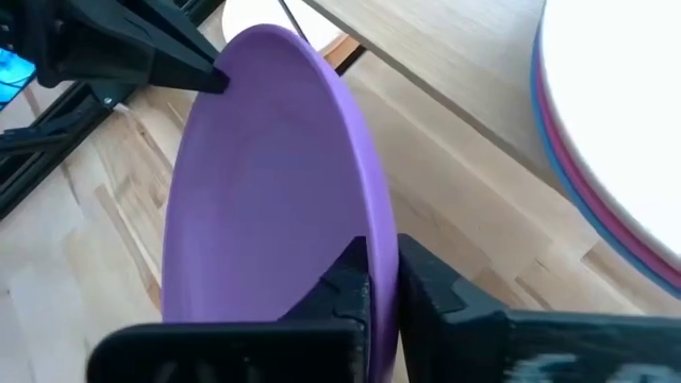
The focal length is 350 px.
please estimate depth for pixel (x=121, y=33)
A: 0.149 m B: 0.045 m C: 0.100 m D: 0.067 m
A
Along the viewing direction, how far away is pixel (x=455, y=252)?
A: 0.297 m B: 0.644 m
A
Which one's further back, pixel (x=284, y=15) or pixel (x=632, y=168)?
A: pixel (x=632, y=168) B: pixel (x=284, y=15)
B
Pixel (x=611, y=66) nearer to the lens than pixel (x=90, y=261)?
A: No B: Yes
B
